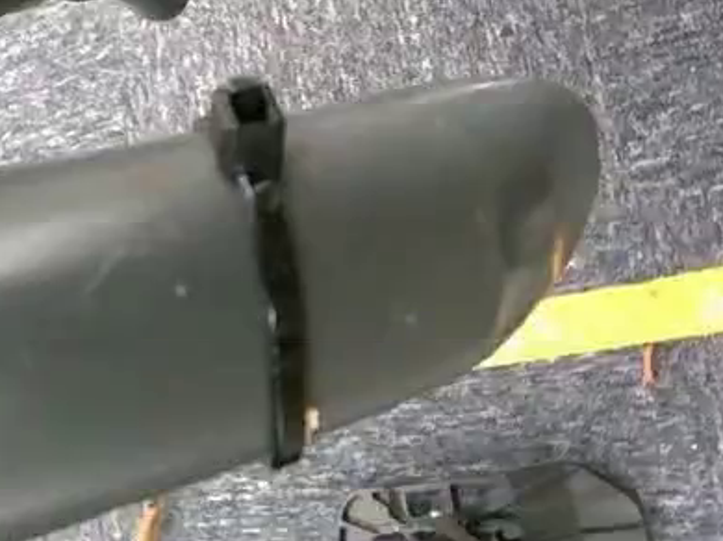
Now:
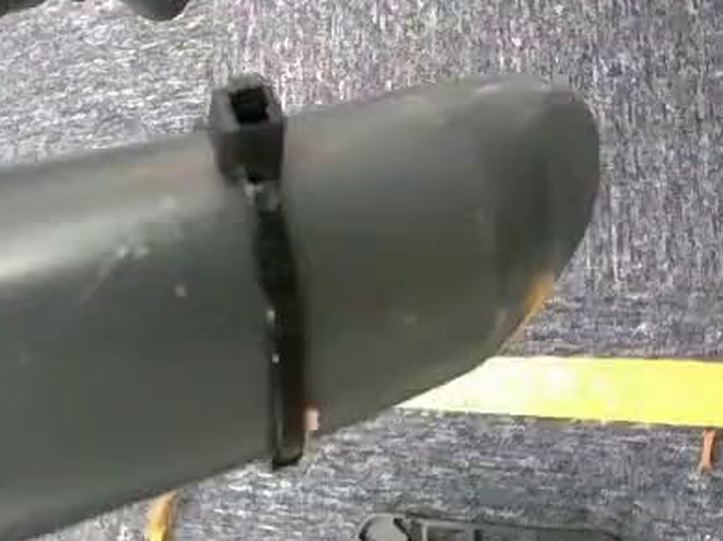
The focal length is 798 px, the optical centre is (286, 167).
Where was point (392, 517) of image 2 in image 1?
[370, 492]
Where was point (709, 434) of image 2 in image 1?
[646, 350]
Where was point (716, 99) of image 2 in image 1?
[600, 41]
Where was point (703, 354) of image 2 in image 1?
[630, 277]
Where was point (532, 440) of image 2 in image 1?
[489, 390]
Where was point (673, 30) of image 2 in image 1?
out of view
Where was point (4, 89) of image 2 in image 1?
out of view
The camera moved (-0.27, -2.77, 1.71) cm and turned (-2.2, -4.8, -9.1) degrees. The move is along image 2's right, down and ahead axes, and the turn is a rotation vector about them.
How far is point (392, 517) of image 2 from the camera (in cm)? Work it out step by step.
Same point in image 1: (370, 492)
Lens distortion: small
Corrected for the turn = (370, 492) rotated by (2.2, 4.8, 9.1) degrees = (386, 474)
Parallax in y = 474 - 517 = -43 px
Pixels from centre = 474 - 167 = 307 px
Depth = (focal length * move down - pixels from centre * move ahead) / parallax = (798 * (-2.77) - 307 * 1.71) / (-43) = (-2210.46 - 524.97) / (-43) = -2735.43 / (-43) = 63.6 cm
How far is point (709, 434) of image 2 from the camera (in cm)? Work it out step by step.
Same point in image 1: (646, 350)
Lens distortion: small
Corrected for the turn = (646, 350) rotated by (2.2, 4.8, 9.1) degrees = (693, 386)
Parallax in y = 386 - 434 = -48 px
Pixels from centre = 386 - 167 = 219 px
Depth = (focal length * move down - pixels from centre * move ahead) / parallax = (798 * (-2.77) - 219 * 1.71) / (-48) = (-2210.46 - 374.49) / (-48) = -2584.95 / (-48) = 53.9 cm
